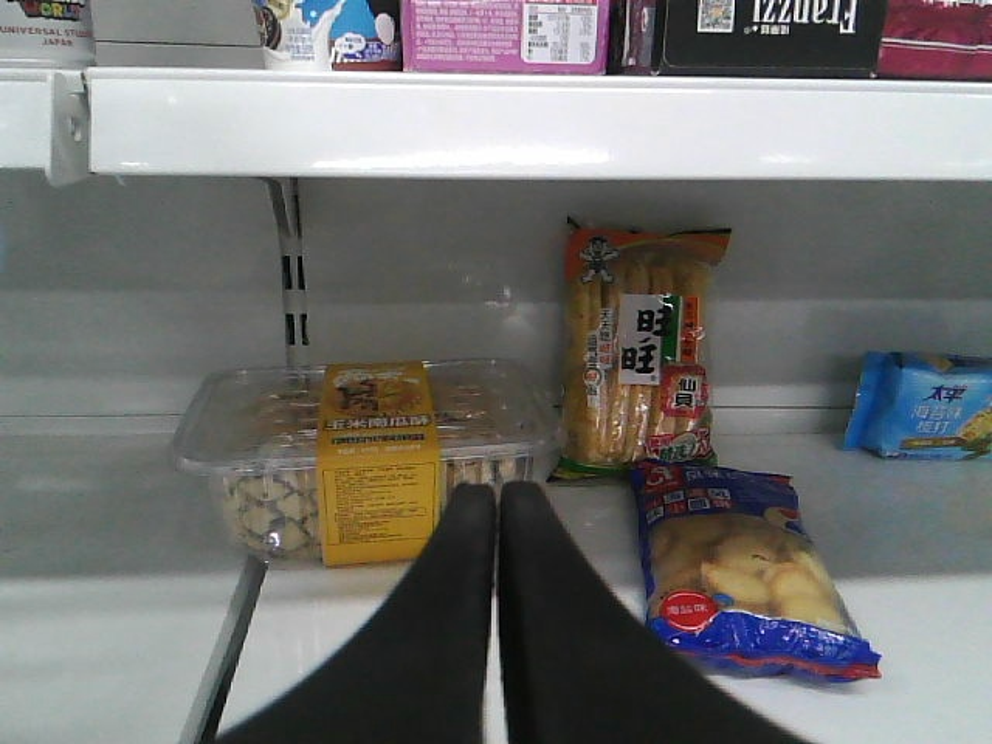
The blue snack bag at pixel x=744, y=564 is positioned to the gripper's right.
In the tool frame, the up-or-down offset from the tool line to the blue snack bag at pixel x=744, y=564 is 20.7 centimeters down.
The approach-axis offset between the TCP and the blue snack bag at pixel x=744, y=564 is 26.9 centimeters.
